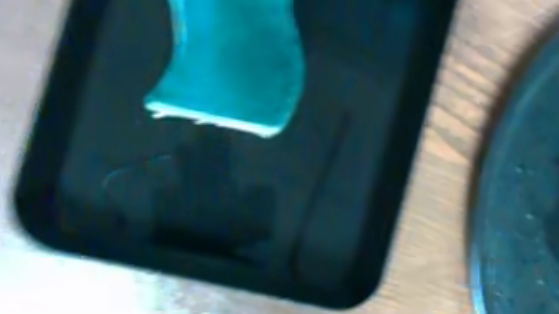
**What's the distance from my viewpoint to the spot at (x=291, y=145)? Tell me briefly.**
Roughly 32.2 cm.

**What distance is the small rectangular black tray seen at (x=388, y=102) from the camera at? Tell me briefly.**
About 32.9 cm from the camera.

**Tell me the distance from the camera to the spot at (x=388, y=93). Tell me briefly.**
Depth: 32.9 cm.

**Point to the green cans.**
I can't spot any green cans.

